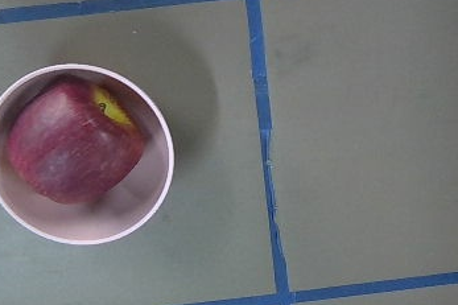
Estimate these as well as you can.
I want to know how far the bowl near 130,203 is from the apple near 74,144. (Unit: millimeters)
About 68 mm.
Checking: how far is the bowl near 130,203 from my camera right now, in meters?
About 0.415 m.
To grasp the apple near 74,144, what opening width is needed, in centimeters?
About 7.2 cm.
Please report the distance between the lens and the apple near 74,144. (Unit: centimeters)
About 36.6 cm.
